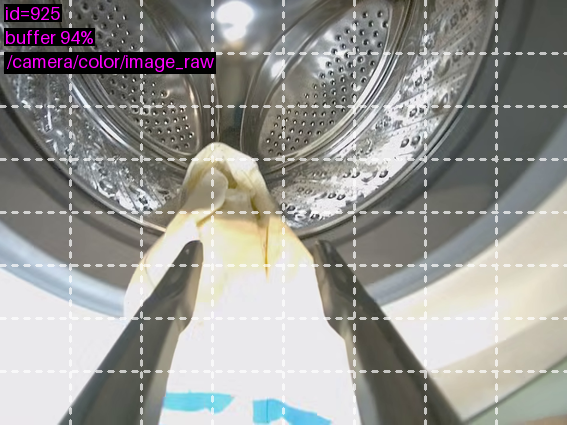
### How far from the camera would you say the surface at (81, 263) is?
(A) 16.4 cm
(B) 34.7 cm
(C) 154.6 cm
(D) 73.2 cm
A

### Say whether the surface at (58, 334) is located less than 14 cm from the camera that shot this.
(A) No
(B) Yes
A

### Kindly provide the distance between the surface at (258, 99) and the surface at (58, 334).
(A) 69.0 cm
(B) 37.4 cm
B

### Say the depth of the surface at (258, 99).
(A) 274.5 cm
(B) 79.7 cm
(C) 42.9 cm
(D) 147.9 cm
C

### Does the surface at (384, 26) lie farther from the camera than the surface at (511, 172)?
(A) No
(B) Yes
B

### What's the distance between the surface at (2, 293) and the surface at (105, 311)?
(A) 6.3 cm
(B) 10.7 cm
A

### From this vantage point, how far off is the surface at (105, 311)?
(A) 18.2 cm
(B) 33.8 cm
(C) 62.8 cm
A

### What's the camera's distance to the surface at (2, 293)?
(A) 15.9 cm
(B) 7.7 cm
A

